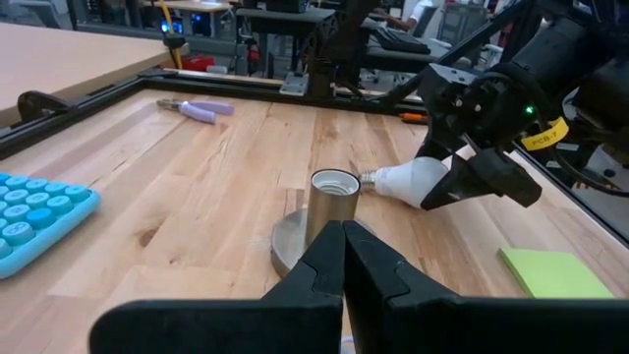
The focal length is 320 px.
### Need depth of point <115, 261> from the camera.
About 261 millimeters.

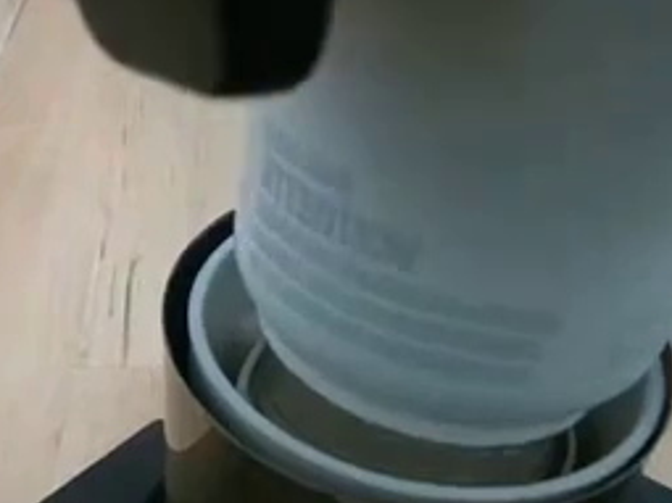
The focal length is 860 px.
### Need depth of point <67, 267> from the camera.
About 201 millimeters.

